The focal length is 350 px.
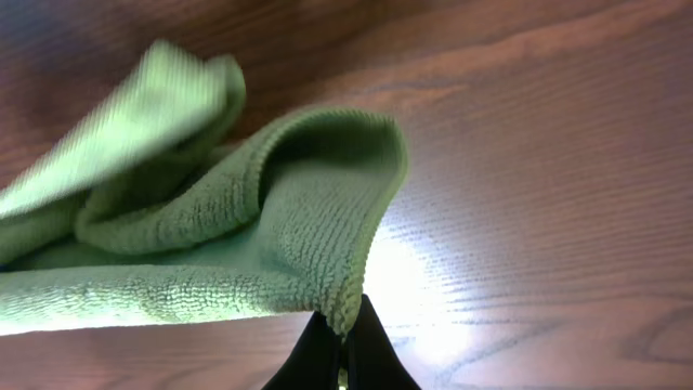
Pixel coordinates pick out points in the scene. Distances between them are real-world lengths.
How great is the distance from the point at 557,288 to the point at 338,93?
0.667 feet

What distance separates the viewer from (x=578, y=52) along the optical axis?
0.649ft

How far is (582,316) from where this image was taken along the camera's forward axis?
248 mm

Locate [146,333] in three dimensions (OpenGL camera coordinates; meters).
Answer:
(-0.194, -0.138, -0.344)

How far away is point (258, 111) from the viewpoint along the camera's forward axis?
0.811 feet

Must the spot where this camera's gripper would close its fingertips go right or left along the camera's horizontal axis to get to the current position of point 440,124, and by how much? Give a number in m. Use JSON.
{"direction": "right", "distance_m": 0.062}

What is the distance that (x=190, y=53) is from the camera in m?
0.244

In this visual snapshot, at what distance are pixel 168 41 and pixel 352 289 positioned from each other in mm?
240

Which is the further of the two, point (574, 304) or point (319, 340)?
point (574, 304)

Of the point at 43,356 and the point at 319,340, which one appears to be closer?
the point at 319,340

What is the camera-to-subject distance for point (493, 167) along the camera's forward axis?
0.228 meters

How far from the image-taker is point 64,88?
0.274m

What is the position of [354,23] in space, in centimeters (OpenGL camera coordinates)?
(0.7, 10.5, -21.7)

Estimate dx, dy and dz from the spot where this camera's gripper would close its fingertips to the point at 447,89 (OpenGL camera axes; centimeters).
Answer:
(6.5, 10.0, -12.4)

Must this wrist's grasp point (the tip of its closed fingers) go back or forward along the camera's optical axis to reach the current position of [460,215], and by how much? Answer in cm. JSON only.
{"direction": "forward", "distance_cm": 14.8}

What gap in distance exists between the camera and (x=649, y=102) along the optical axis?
199mm

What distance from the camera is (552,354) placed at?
262mm

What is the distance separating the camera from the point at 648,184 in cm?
21.2

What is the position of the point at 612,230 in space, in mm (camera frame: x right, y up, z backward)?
(174, -24, -225)

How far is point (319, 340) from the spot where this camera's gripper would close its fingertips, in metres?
0.029

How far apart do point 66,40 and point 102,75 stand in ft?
0.115

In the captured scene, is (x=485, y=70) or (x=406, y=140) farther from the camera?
(x=406, y=140)

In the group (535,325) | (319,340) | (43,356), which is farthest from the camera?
(43,356)

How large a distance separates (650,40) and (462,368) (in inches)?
9.98

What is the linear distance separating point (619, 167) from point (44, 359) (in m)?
0.572

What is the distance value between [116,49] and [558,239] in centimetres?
33.9

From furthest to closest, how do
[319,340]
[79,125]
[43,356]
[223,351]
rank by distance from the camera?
[43,356]
[223,351]
[79,125]
[319,340]
